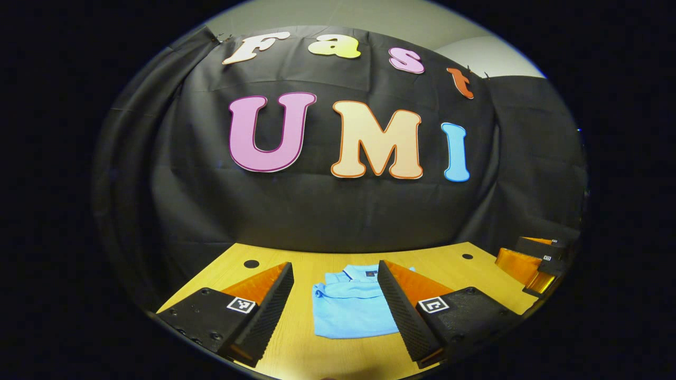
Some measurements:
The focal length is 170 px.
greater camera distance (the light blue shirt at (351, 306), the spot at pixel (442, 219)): the spot at pixel (442, 219)
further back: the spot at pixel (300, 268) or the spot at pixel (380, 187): the spot at pixel (380, 187)
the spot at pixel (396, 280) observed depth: 10 cm
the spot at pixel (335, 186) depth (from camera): 52 cm
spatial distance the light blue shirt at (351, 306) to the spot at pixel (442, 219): 50 cm
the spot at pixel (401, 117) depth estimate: 52 cm
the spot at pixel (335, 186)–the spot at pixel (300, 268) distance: 31 cm
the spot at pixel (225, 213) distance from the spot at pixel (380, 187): 54 cm
